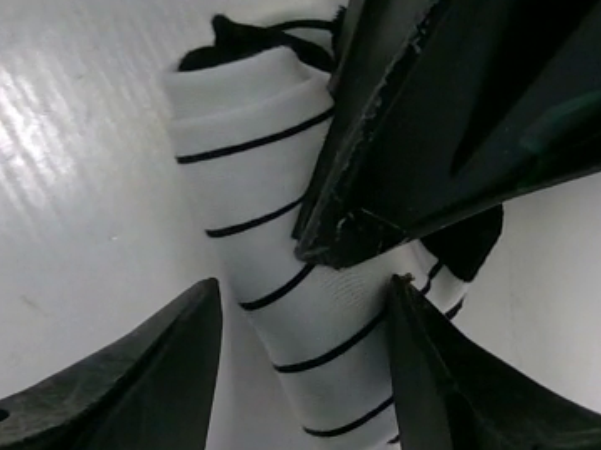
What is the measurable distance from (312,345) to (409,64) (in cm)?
6.6

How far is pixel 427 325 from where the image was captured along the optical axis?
11.4cm

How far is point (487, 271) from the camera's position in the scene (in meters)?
0.17

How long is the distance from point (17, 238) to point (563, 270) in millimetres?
141

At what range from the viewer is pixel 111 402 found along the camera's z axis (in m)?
0.08

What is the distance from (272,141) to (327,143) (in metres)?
0.01

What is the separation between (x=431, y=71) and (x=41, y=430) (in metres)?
0.08

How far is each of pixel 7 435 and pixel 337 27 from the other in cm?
12.3

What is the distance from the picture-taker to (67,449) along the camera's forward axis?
68 mm

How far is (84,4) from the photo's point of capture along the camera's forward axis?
0.15 m

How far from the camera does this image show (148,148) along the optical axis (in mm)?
160

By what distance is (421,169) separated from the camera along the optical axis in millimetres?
121

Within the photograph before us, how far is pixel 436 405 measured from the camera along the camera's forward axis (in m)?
0.09

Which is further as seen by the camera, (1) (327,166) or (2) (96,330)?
(2) (96,330)

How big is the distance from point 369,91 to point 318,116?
0.03m

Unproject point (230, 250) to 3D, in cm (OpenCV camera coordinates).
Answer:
(-1.5, 0.5, 14.1)

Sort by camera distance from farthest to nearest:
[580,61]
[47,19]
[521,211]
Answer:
1. [521,211]
2. [47,19]
3. [580,61]

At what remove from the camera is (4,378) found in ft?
0.54

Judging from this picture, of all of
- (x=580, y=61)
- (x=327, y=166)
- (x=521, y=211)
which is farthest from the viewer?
(x=521, y=211)

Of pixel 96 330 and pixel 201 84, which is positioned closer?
pixel 201 84

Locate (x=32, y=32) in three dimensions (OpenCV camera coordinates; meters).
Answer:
(-0.062, -0.045, 0.154)

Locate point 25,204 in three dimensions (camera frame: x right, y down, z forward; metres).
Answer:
(-0.065, -0.005, 0.159)

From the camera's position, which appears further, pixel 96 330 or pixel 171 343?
pixel 96 330
